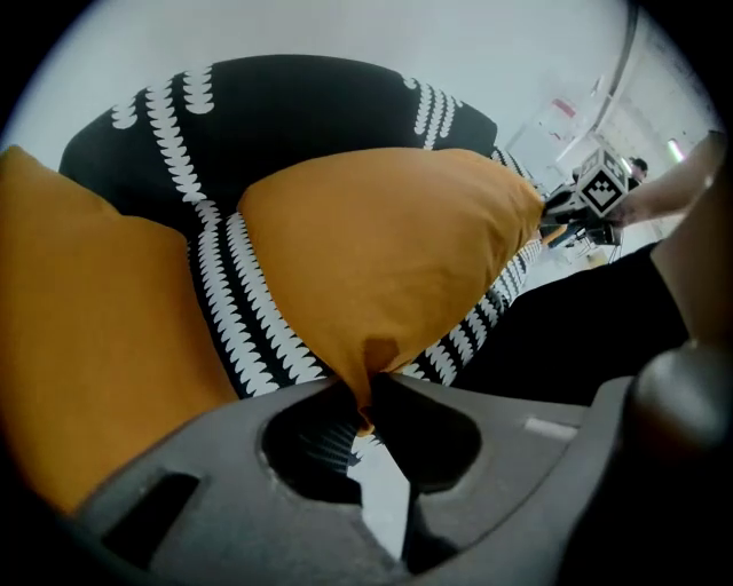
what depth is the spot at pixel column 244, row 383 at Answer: 20.6 cm
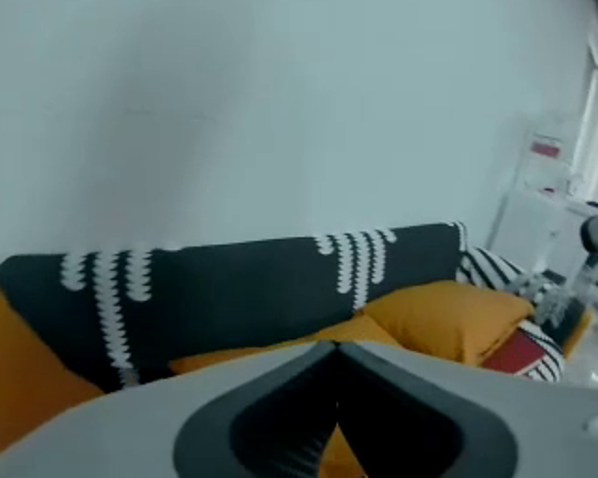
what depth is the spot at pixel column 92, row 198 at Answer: 51.0 cm
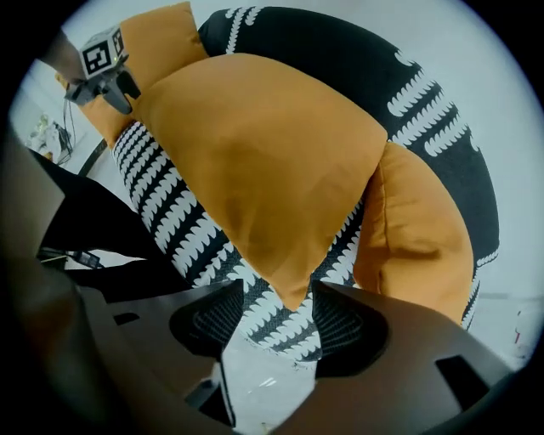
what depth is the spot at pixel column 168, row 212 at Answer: 21.3 cm
